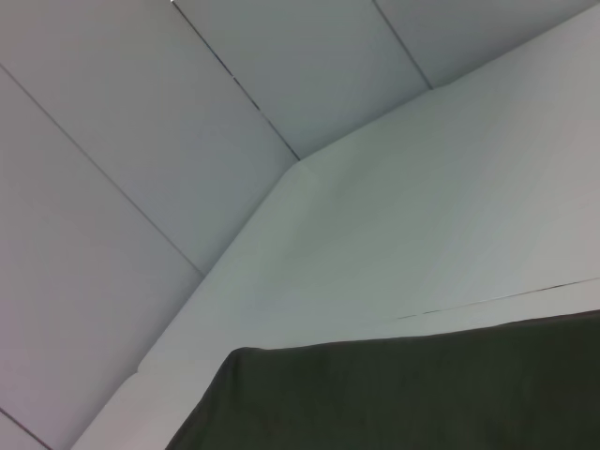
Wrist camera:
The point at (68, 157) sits 0.949 m from the camera.
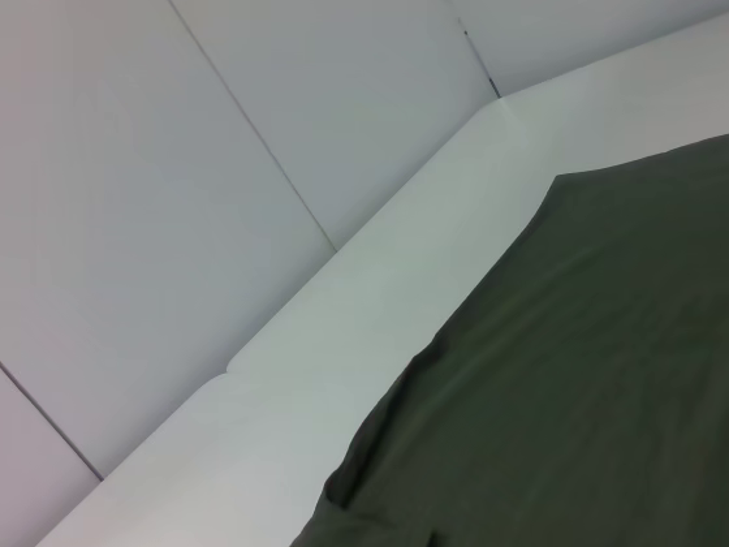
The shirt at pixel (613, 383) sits 0.442 m from the camera.
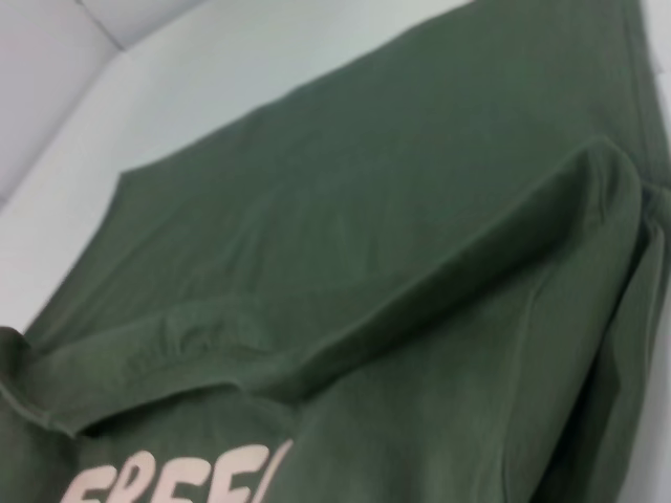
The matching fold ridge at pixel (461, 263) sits 0.315 m from the camera.
